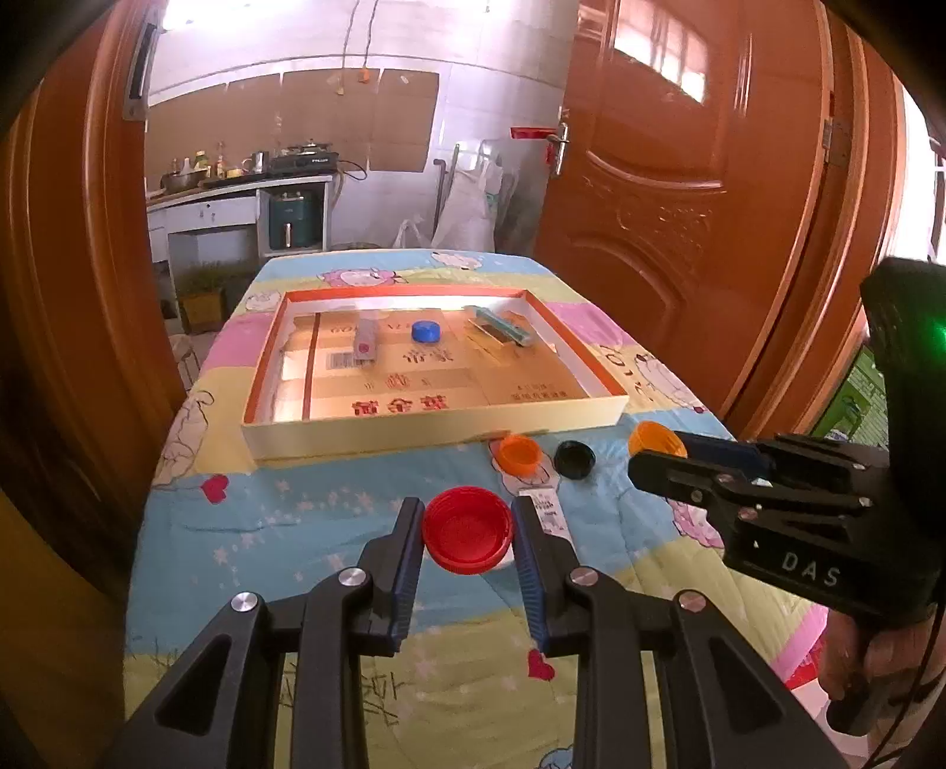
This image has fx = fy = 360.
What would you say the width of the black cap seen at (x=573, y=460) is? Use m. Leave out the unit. 0.030
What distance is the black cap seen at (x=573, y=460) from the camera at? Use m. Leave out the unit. 0.255
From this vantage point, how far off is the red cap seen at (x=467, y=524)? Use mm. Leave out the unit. 119
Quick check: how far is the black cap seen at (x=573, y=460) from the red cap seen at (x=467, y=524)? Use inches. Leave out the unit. 6.1
